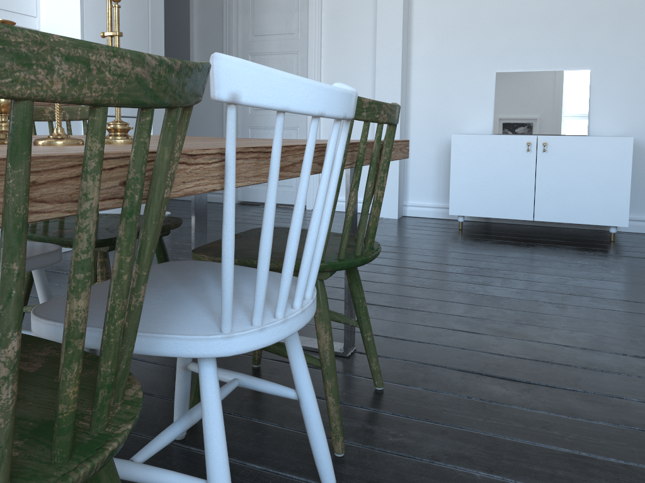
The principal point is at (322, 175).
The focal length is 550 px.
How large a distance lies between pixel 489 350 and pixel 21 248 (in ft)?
5.82

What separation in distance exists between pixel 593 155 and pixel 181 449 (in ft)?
11.2

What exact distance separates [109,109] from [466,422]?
9.37ft

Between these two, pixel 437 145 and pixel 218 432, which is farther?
pixel 437 145

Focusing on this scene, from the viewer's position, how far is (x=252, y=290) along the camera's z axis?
3.44 feet

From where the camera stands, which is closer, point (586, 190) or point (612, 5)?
point (586, 190)

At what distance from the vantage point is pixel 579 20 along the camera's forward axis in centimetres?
428

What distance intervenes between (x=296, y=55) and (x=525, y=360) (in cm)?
396

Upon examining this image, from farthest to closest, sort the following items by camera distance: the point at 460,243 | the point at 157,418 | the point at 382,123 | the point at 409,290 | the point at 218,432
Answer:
the point at 460,243 → the point at 409,290 → the point at 157,418 → the point at 382,123 → the point at 218,432

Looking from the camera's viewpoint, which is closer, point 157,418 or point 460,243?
point 157,418

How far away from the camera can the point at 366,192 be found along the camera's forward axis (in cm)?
132

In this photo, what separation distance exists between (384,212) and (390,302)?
2.38 metres

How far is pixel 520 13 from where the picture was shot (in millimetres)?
4433

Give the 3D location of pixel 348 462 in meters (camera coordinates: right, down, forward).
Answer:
(0.06, 0.65, 1.25)

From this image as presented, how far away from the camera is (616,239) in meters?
3.92

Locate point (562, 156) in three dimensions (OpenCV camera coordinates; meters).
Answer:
(1.68, -0.13, 3.88)

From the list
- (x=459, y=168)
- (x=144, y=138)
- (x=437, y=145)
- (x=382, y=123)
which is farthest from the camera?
(x=437, y=145)

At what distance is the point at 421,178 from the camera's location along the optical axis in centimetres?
483

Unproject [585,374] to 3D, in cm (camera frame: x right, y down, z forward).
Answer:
(82, 62, 172)

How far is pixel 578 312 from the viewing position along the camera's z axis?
2.32m

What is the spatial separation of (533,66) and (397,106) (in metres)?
3.49

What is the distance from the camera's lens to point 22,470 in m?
0.49

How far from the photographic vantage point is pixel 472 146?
4.11 metres
